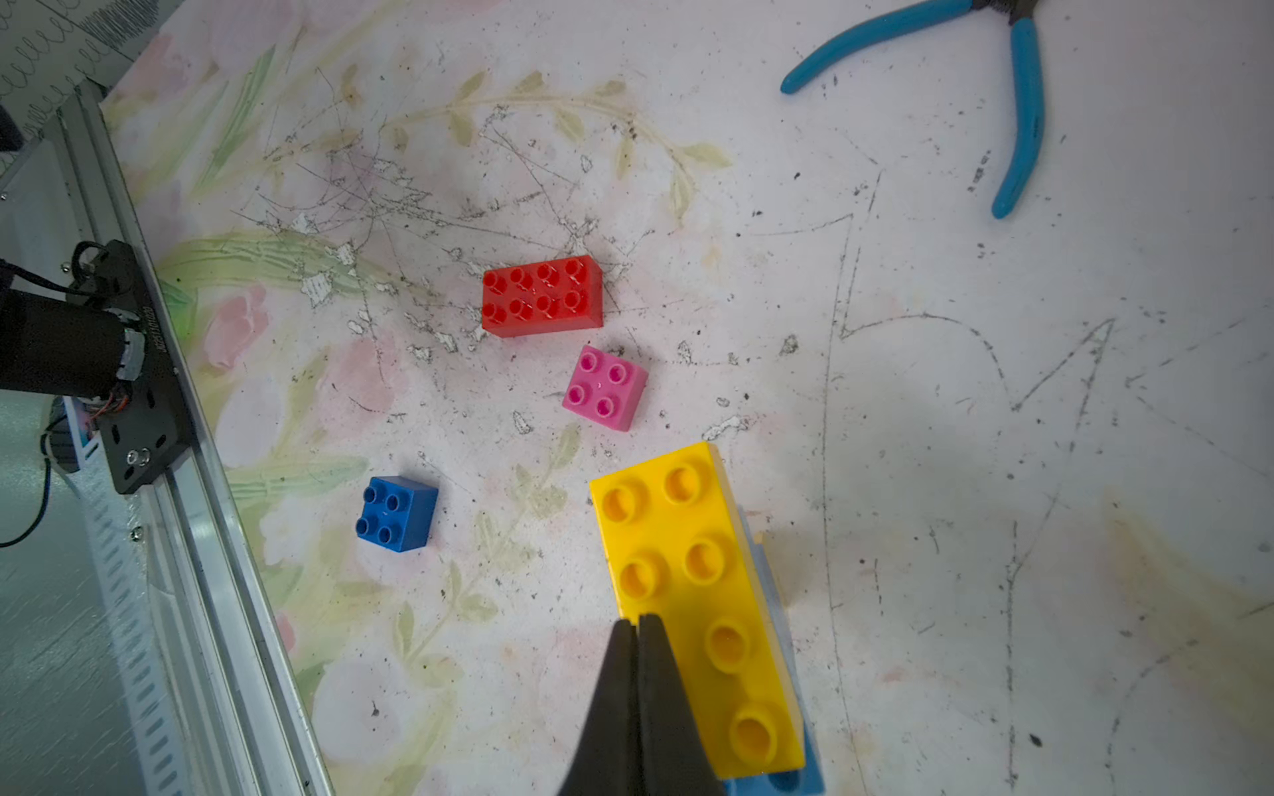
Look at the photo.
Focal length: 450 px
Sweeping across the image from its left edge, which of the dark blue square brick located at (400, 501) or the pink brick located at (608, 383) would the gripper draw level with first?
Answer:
the dark blue square brick
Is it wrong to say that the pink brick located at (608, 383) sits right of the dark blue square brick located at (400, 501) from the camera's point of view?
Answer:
no
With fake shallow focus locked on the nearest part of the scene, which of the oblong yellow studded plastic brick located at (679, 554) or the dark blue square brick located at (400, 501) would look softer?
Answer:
the dark blue square brick
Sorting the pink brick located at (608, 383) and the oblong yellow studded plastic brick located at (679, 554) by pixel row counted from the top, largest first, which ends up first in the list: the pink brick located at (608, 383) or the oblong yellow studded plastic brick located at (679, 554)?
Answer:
the oblong yellow studded plastic brick
